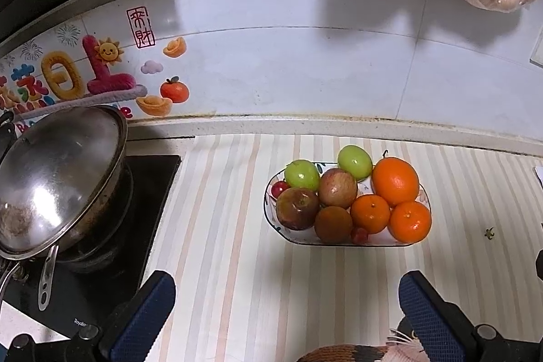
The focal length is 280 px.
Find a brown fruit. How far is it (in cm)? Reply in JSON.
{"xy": [333, 224], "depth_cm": 37.7}
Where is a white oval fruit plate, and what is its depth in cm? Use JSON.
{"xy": [271, 216], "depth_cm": 42.4}
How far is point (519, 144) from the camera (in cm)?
51.1
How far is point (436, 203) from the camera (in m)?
0.456
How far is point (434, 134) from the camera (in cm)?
52.9
